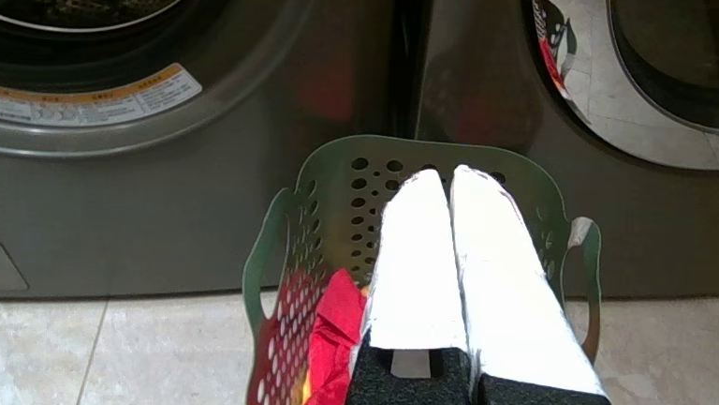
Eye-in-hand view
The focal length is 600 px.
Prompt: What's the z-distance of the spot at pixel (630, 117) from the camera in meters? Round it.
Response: The spot at pixel (630, 117) sits 0.63 meters from the camera.

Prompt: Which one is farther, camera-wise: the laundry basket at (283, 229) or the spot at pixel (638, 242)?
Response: Ranking the laundry basket at (283, 229) and the spot at pixel (638, 242) by depth, the farther comes out as the spot at pixel (638, 242).

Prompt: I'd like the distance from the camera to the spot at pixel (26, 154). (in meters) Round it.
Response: The distance between the lens and the spot at pixel (26, 154) is 0.67 meters.

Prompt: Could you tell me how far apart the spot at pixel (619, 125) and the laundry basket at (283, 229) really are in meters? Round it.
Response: Straight-line distance, the spot at pixel (619, 125) to the laundry basket at (283, 229): 0.37 meters.

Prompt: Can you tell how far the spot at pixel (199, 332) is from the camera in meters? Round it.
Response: In camera coordinates, the spot at pixel (199, 332) has a depth of 0.87 meters.

